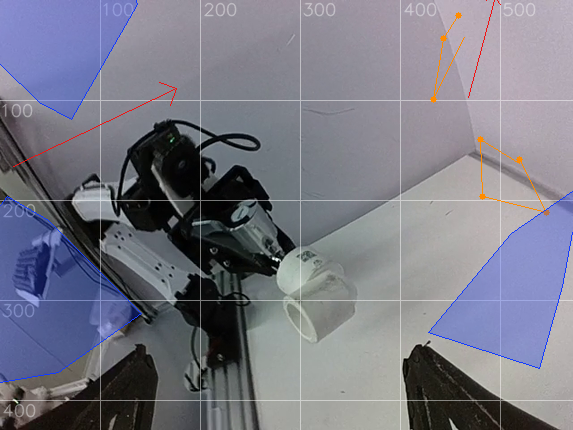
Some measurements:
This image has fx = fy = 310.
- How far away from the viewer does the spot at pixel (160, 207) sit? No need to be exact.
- 37 cm
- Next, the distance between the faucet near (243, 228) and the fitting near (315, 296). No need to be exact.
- 8 cm
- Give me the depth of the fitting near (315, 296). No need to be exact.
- 17 cm
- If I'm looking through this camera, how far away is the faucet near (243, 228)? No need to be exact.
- 23 cm
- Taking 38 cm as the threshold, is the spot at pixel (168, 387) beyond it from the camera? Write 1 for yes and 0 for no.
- 1
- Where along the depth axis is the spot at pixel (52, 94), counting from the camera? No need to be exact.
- 53 cm
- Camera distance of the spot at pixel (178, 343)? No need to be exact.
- 68 cm
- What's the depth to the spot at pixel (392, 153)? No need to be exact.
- 72 cm
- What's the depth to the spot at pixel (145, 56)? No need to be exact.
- 54 cm
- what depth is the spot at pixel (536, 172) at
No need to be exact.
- 54 cm
